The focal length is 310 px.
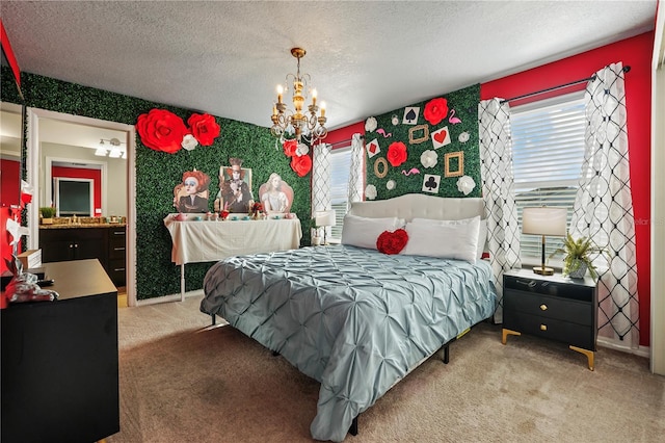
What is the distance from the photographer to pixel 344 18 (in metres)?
2.20

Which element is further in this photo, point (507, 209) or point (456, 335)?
point (507, 209)

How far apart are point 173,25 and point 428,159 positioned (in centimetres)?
291

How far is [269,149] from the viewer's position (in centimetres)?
502

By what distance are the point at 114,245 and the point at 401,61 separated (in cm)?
478

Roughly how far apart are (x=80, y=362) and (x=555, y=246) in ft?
11.6

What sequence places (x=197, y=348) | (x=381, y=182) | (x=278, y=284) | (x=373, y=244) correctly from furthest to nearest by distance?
1. (x=381, y=182)
2. (x=373, y=244)
3. (x=197, y=348)
4. (x=278, y=284)

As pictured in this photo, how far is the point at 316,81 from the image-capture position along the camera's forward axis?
3.23 metres

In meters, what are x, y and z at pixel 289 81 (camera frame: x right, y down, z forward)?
(-0.45, -1.47, 3.21)

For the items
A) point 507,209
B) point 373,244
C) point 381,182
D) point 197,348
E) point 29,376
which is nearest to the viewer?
point 29,376

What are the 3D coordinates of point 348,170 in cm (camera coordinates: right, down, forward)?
(26, -84, 498)

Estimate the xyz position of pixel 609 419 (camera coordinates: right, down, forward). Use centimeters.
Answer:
(150, 107, 166)

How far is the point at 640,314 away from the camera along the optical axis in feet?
7.82

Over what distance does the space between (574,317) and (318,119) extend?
246cm

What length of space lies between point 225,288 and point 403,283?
1.49 metres

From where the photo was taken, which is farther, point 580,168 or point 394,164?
point 394,164

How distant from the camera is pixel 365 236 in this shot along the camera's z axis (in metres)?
3.68

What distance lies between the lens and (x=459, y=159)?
11.5 ft

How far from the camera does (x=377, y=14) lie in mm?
2150

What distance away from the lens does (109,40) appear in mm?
2447

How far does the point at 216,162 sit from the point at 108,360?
3483mm

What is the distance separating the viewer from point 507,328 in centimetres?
261

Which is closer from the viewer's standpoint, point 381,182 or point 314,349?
point 314,349
